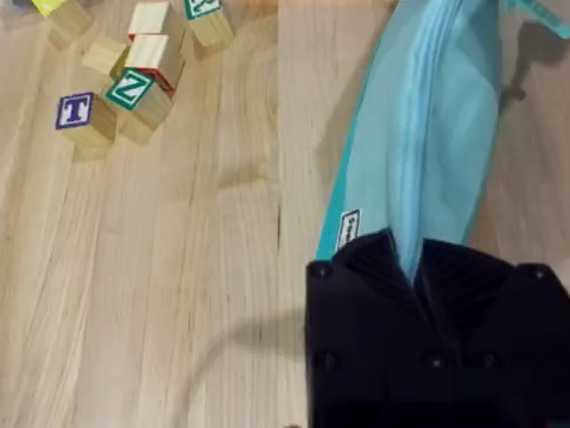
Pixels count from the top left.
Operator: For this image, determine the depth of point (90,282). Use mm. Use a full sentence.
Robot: In this image, the depth of point (90,282) is roughly 313mm.
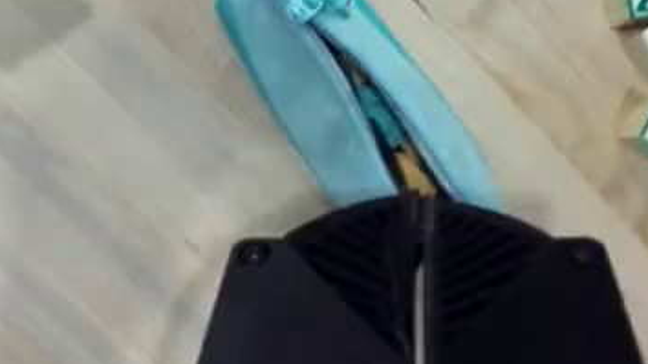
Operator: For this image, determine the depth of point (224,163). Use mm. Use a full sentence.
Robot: In this image, the depth of point (224,163) is roughly 429mm.
